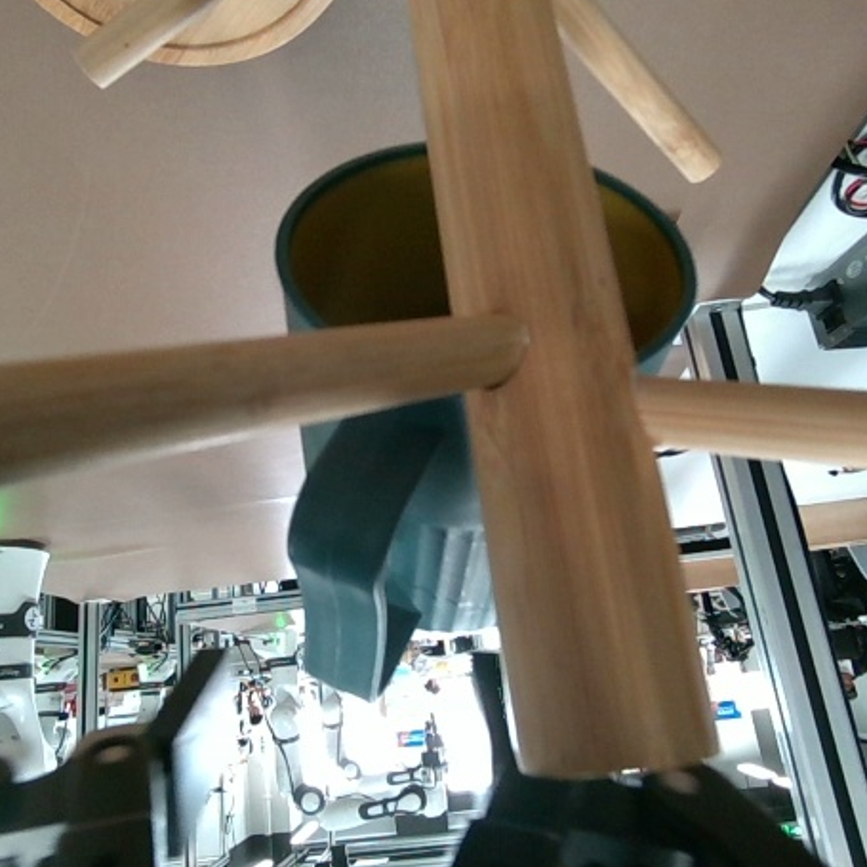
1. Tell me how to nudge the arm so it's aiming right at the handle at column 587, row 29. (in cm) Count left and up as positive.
-5.3, 15.2
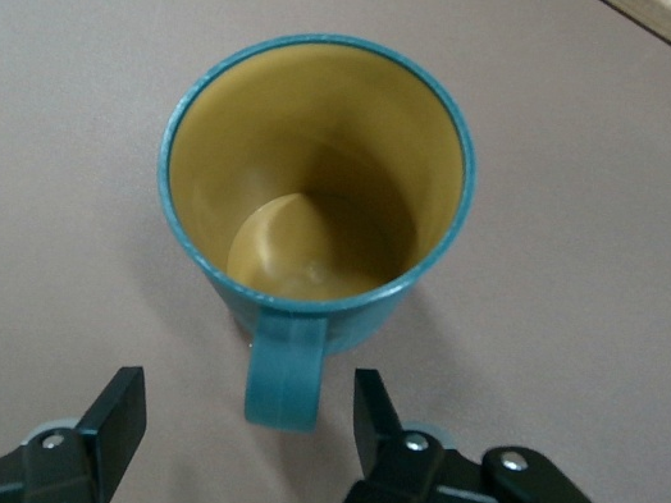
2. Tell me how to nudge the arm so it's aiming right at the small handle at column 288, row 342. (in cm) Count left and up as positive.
-1.3, 3.7
